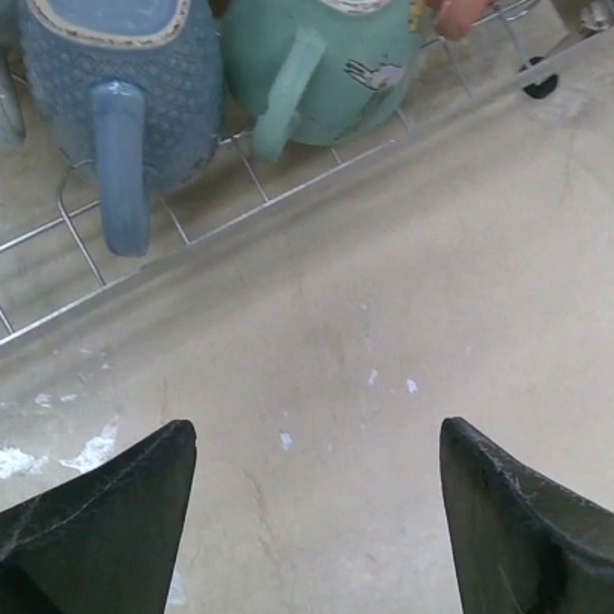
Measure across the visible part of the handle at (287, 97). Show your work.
Actual span ≈ 4.9 cm
Edge pixels: (262, 158), (315, 32)
Apparent span = √((315 - 262)² + (158 - 32)²) = 137 px
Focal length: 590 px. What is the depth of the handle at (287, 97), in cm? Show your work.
Distance from the camera = focal length × actual span / apparent span = 590 × 4.9 / 137 = 21.1 cm
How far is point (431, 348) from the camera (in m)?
0.31
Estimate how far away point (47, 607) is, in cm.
7.4
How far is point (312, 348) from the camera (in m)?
0.30
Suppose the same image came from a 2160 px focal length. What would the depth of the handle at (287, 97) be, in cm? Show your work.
Distance from the camera = focal length × actual span / apparent span = 2160 × 4.9 / 137 = 77.3 cm
